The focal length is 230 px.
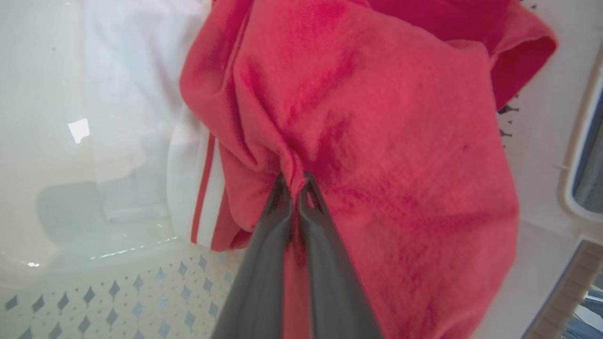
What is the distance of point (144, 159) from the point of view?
14.1 cm

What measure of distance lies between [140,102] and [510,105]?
0.192 metres

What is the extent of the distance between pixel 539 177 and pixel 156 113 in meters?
0.200

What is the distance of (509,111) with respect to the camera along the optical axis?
0.338 feet

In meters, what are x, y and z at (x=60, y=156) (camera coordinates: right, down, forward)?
(-0.133, -0.003, 0.119)

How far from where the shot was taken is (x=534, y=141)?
95 mm

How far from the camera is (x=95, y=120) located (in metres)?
0.123

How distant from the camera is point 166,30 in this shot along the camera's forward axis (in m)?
0.125

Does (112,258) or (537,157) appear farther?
(112,258)

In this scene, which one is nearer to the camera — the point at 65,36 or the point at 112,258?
the point at 65,36

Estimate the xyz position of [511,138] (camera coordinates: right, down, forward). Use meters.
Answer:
(0.098, -0.011, 0.104)

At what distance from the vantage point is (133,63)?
0.402 feet

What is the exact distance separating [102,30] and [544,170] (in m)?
0.219

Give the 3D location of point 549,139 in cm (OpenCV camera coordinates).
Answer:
(10.3, -1.0, 9.1)

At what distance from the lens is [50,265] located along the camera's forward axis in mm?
120

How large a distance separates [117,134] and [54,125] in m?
0.029

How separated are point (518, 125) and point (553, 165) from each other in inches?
0.85

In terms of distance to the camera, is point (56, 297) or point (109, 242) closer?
point (56, 297)

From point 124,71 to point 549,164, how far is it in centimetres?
21.1

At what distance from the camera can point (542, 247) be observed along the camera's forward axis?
9.6cm

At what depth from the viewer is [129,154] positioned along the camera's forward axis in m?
0.136
